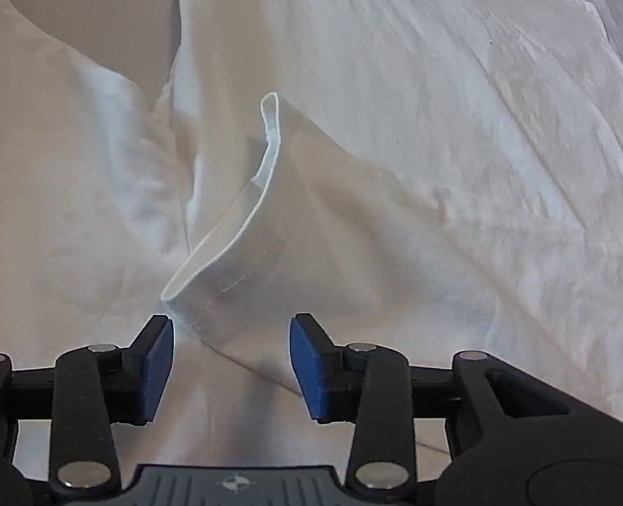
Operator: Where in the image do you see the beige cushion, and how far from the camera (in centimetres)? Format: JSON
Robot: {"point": null, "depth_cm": null}
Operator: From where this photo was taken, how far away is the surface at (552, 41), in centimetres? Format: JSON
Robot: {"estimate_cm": 43.9}
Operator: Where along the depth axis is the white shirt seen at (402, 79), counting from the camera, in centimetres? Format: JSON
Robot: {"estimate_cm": 29.8}
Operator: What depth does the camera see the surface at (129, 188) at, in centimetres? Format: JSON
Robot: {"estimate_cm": 19.6}
